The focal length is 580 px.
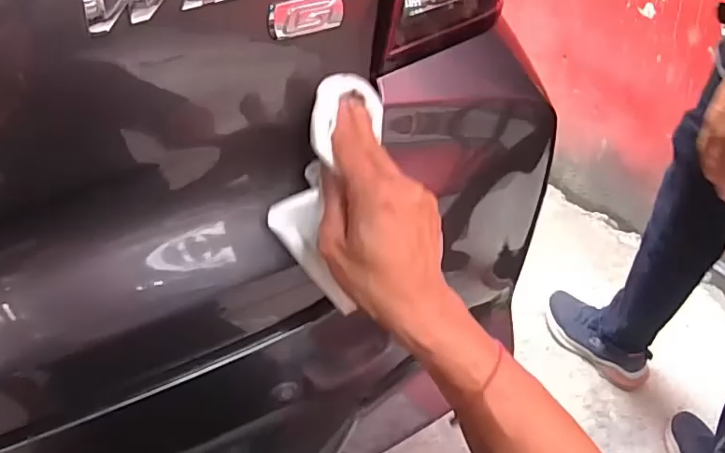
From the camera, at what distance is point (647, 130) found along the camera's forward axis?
6.213ft

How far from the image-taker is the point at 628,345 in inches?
44.43

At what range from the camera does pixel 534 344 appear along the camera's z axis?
1329 millimetres

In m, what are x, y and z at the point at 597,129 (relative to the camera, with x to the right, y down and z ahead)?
(0.908, -0.379, 2.057)

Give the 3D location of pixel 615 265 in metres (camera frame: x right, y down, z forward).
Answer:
(0.769, 0.108, 1.617)

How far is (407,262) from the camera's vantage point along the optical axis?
0.364m

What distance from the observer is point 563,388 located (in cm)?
118.3

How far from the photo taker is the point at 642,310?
104.1 cm

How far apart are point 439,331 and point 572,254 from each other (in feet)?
4.290

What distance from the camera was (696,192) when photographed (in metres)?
0.840

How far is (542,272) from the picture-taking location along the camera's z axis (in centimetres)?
142.4

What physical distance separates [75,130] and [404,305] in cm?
44.5

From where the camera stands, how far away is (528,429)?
0.346 metres

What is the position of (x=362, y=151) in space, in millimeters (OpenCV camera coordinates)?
(1, -51, 387)

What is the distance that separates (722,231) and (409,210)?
0.762 metres
